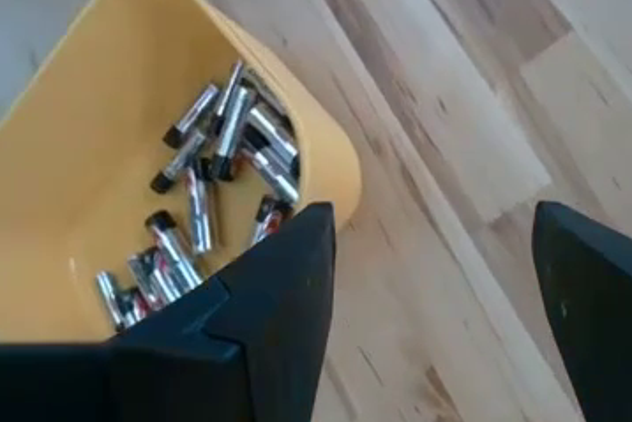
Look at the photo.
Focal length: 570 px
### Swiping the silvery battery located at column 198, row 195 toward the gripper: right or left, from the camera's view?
right

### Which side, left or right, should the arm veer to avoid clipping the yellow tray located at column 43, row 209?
right

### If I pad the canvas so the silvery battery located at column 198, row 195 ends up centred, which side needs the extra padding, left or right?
left

